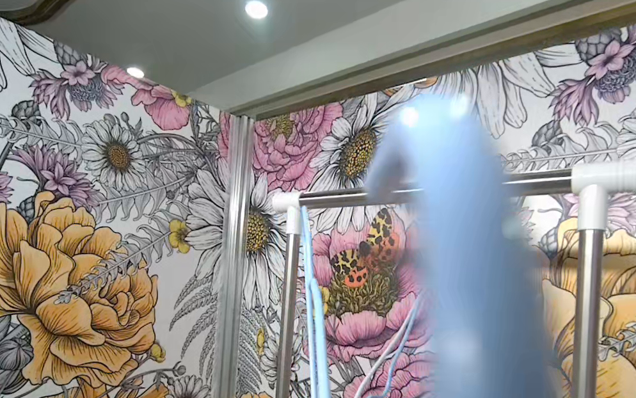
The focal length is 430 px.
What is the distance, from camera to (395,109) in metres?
0.805

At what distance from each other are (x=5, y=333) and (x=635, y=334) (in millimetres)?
886

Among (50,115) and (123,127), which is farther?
(123,127)

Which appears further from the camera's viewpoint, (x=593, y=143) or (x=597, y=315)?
(x=593, y=143)

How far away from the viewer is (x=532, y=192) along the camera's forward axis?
419 millimetres

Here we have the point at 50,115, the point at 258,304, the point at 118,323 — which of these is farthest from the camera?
the point at 258,304

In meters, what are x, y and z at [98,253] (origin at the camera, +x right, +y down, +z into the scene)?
(-0.385, 0.094, 0.760)

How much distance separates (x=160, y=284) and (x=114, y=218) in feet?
0.484

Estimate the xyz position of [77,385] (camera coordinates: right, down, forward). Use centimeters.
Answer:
(-41.4, 30.3, 71.7)

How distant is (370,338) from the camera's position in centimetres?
75.6

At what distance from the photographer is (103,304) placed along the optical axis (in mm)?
759

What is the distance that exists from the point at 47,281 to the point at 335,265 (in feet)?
1.626

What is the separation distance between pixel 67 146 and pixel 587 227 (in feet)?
2.478

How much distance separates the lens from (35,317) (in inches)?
26.74

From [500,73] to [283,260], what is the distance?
521 mm

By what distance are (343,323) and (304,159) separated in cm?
32.3

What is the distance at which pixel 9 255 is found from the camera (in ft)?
2.168

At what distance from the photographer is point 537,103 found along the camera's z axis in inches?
25.71

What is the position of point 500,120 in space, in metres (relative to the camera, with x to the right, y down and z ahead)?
(0.286, -0.108, 0.684)

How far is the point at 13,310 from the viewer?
0.658 meters

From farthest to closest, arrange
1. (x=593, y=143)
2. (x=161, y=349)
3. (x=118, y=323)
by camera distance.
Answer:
1. (x=161, y=349)
2. (x=118, y=323)
3. (x=593, y=143)

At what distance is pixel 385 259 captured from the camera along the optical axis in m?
0.768

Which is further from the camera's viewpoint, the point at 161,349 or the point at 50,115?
the point at 161,349
